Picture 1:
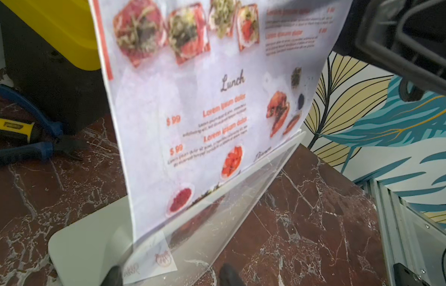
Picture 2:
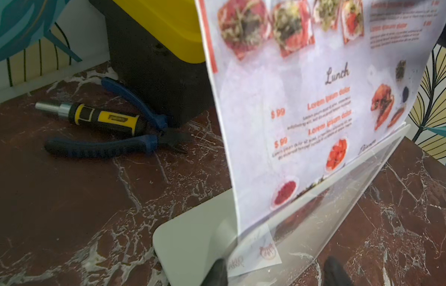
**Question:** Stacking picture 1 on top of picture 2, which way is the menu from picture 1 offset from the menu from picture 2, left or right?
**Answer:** Left

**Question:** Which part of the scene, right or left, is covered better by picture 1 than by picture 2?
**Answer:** Right

